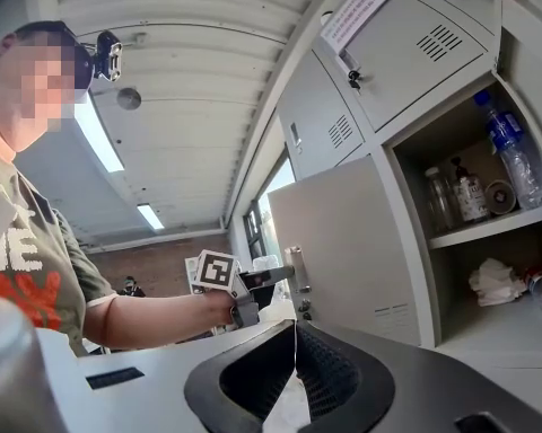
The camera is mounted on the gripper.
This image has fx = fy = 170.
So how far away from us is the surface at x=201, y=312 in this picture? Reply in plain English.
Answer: The camera sees the surface at x=201, y=312 at a depth of 0.28 meters.
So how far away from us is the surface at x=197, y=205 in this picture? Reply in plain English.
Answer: The camera sees the surface at x=197, y=205 at a depth of 3.82 meters.
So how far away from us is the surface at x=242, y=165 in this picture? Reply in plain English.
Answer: The camera sees the surface at x=242, y=165 at a depth of 2.54 meters.
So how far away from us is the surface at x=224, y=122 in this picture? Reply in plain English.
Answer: The camera sees the surface at x=224, y=122 at a depth of 1.95 meters.
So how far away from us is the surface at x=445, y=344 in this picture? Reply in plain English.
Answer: The camera sees the surface at x=445, y=344 at a depth of 0.16 meters.
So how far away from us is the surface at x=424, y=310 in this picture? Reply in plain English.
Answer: The camera sees the surface at x=424, y=310 at a depth of 0.21 meters.
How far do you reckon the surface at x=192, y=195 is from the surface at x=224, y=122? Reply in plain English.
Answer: The direct distance between the surface at x=192, y=195 and the surface at x=224, y=122 works out to 1.85 meters.
